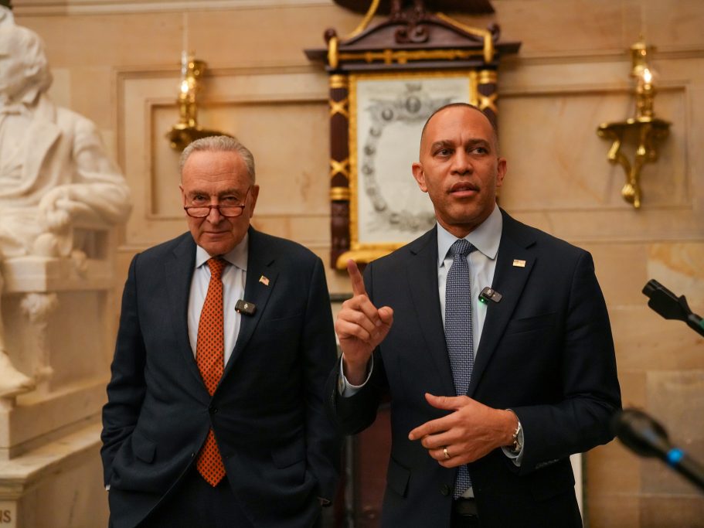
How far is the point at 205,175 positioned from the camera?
239 cm

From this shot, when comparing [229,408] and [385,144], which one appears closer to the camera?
[229,408]

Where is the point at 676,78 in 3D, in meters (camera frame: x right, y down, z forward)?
(2.10, -1.20, 5.20)

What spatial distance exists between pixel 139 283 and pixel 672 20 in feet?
13.6

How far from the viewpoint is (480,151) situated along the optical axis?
204 centimetres

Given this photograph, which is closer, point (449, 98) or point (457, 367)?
point (457, 367)

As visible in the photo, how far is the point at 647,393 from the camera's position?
5.17m

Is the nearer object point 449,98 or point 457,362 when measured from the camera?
point 457,362

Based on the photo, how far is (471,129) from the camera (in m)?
2.02

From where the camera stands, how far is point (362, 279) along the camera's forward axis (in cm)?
210

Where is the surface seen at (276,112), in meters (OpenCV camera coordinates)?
(-0.52, -1.05, 5.59)

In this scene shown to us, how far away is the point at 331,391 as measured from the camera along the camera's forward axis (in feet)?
6.81

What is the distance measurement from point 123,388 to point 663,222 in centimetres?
386

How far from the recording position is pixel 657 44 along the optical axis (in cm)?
523

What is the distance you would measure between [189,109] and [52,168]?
1155 millimetres

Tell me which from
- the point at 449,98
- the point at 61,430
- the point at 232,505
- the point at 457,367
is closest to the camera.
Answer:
the point at 457,367

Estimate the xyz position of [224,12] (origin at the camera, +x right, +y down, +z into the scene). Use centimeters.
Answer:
(-88, -173, 558)

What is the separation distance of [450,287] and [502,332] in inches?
7.3

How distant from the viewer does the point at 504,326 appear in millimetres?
1930

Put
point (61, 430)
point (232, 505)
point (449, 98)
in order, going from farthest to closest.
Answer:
point (449, 98), point (61, 430), point (232, 505)

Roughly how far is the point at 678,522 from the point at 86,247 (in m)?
4.03

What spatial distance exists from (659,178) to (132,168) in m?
3.55

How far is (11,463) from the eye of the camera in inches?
146
